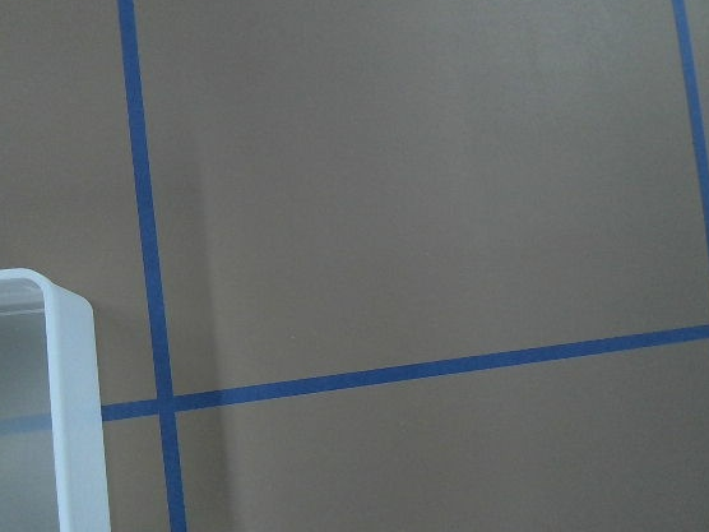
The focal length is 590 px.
the point at (626, 412) z-depth (centimeters): 42.8
distance from camera to the point at (610, 380) (centimeters): 42.8
measured depth of the point at (480, 161) (centimeters): 42.5
est. distance the point at (485, 22) to the point at (69, 435) (centimeters): 37.9
true distance the point at (165, 493) to the point at (392, 411) (centimeters): 15.6
depth reading for the point at (392, 411) (centimeters): 40.1
the point at (165, 493) z-depth (centimeters): 37.2
real distance the point at (480, 161) to the point at (626, 412) (centimeters): 20.8
